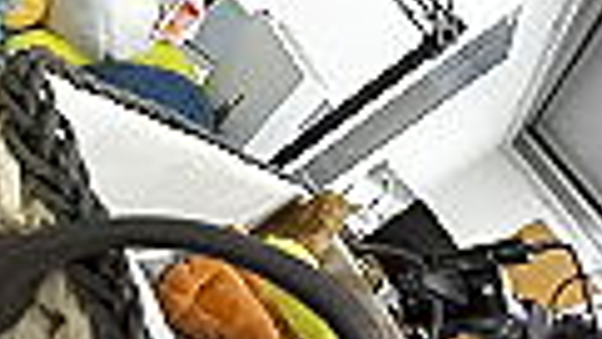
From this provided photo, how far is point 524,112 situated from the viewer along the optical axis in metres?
3.183

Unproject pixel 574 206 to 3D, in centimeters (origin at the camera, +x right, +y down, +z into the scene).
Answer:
(229.9, 32.0, 385.5)

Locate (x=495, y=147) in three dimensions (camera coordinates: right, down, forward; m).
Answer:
(1.694, -0.191, 4.012)

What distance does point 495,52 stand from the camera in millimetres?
1912

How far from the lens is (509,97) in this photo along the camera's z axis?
2745 mm

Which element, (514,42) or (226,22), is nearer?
(226,22)

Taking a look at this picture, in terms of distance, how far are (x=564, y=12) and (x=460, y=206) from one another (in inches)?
91.31

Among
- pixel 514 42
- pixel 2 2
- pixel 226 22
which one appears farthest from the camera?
pixel 514 42

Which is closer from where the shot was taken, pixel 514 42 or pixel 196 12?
pixel 196 12

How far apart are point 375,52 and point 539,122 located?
3.212 meters

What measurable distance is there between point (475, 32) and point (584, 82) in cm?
184.1

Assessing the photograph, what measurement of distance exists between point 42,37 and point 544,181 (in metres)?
4.240

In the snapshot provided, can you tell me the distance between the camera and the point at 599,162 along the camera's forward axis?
349.2cm

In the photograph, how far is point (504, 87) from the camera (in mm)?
2488

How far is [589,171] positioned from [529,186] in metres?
0.446

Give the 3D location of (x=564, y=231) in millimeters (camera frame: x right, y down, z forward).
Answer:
(2227, 532, 3861)

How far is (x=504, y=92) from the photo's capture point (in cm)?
259.8

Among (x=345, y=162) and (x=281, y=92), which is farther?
(x=345, y=162)

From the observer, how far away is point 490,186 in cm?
401.7

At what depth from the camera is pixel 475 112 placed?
2618 mm

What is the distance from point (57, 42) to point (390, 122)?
1.720m

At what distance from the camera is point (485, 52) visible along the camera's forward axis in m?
1.857

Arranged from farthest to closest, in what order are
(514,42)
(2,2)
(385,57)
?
1. (514,42)
2. (385,57)
3. (2,2)
